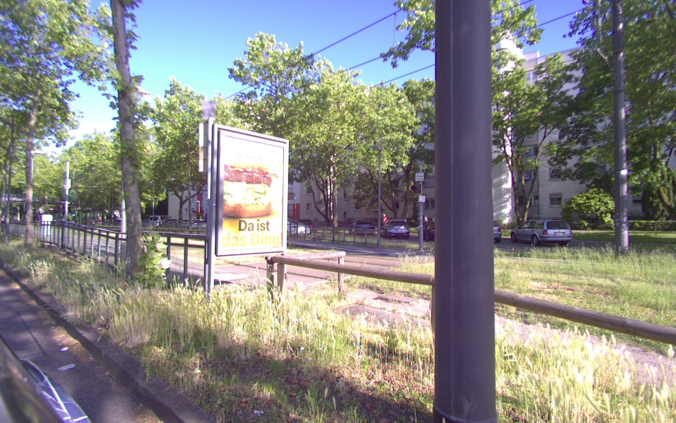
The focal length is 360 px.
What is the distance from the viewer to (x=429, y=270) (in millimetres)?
8678

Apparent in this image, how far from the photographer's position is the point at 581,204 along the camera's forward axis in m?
32.7

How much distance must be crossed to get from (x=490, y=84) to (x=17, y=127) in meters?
27.1

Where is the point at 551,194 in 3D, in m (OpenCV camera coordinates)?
(22.86, -1.75, 38.42)

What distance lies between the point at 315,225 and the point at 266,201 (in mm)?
13427

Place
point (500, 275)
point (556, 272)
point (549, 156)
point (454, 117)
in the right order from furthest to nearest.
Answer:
point (549, 156) > point (556, 272) > point (500, 275) > point (454, 117)

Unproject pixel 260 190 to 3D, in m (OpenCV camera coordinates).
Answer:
(-1.30, -0.33, 5.88)

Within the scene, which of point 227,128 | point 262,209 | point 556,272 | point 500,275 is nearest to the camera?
point 227,128

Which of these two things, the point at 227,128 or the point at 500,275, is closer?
the point at 227,128

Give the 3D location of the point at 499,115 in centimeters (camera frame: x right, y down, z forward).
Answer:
(90, -52, 200)

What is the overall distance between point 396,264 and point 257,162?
20.9 ft

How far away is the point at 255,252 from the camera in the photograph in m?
5.74

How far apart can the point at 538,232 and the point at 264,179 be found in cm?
1869

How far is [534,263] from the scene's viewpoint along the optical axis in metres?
10.2

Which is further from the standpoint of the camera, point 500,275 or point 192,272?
point 192,272

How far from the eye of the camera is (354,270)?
979 centimetres

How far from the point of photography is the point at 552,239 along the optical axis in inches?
750

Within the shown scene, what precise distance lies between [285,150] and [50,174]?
72.5m

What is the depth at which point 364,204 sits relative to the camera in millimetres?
48756

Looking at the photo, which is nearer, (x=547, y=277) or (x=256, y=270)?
(x=547, y=277)

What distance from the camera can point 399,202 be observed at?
4880 centimetres

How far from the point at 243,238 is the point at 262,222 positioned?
16.7 inches

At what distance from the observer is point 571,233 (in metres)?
19.0
